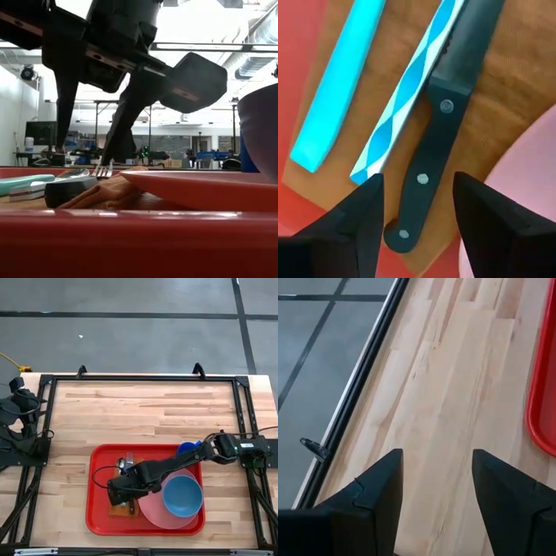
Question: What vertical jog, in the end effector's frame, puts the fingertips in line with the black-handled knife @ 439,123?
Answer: Should be 22 millimeters up.

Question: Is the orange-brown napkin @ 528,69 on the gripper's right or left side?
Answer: Looks like right.

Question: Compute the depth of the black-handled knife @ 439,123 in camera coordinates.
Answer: 114 millimeters or so.

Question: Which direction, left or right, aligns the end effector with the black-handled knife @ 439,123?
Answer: For the black-handled knife @ 439,123, it's right.

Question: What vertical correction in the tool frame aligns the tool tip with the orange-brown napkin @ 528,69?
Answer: Looks like 47 millimeters up.

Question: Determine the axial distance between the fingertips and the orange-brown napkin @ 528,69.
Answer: It's 6 millimeters.

